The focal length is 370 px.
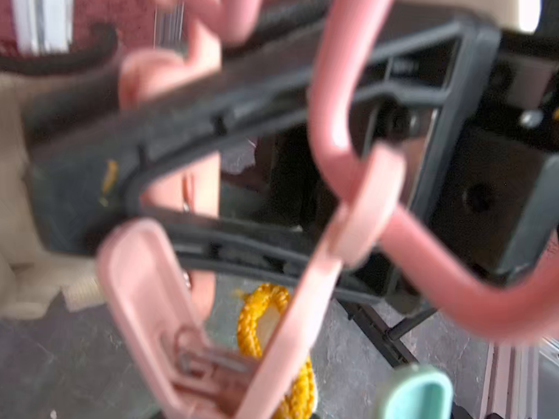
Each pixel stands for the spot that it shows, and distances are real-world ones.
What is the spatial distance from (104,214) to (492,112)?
0.084 metres

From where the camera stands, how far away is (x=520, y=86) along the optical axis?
0.080 m

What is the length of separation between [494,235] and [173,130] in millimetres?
71

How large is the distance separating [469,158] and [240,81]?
54mm

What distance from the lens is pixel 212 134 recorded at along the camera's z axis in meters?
0.064

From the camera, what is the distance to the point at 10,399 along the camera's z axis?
13.77 inches

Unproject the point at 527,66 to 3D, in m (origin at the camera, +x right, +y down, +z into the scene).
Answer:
(0.053, -0.029, 0.078)

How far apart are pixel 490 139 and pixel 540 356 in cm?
68.6

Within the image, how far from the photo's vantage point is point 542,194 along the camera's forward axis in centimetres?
7.6

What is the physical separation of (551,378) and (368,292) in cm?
68.0

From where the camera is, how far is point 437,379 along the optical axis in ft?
0.227

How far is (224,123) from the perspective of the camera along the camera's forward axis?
0.207 feet

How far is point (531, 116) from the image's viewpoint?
0.080m

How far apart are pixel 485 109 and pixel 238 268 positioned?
0.218 ft

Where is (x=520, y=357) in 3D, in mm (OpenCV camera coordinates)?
(390, 224, 573)

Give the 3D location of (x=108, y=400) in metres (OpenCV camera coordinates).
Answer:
(-0.171, 0.181, 0.372)

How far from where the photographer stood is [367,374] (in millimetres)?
477

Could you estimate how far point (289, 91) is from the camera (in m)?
0.065
